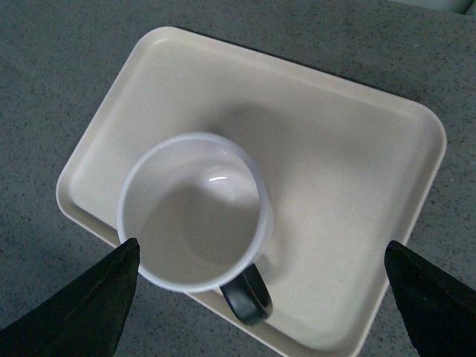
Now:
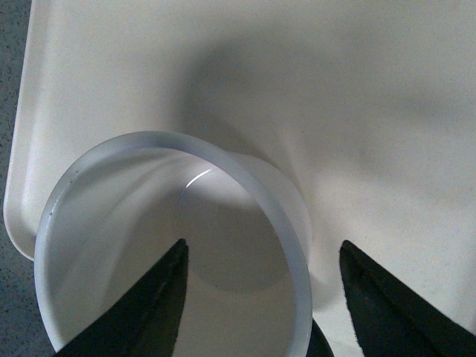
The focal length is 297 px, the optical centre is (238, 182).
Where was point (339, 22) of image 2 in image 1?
[313, 111]
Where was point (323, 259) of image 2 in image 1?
[277, 249]
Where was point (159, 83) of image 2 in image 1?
[197, 120]
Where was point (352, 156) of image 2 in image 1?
[306, 187]
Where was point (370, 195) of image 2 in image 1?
[313, 213]
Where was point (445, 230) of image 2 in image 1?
[353, 241]
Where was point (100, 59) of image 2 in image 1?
[161, 97]
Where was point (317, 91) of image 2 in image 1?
[293, 146]
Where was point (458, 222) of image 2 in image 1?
[361, 237]
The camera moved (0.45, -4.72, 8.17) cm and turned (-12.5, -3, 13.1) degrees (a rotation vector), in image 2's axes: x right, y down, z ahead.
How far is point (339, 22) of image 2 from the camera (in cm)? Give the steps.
Match in image 1: (313, 111)
Lens distortion: small
Corrected for the turn = (313, 111) rotated by (12.5, 3, -13.1) degrees = (309, 17)
Shift in x = 309 - 339 = -30 px
Pixels from centre = 309 - 238 = 71 px
Depth = (focal length × move right - pixels from centre × move ahead) / shift = (297 × 0.45 - 71 × 8.17) / (-30) = (133.65 - 580.07) / (-30) = -446.42 / (-30) = 14.9 cm
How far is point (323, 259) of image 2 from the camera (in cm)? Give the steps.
Match in image 1: (277, 249)
Lens distortion: small
Corrected for the turn = (277, 249) rotated by (12.5, 3, -13.1) degrees = (299, 172)
Shift in y = 172 - 259 = -87 px
Pixels from centre = 172 - 182 = -10 px
Depth = (focal length × move down - pixels from centre × move ahead) / shift = (297 × (-4.72) - (-10) × 8.17) / (-87) = (-1401.84 - (-81.7)) / (-87) = -1320.14 / (-87) = 15.2 cm
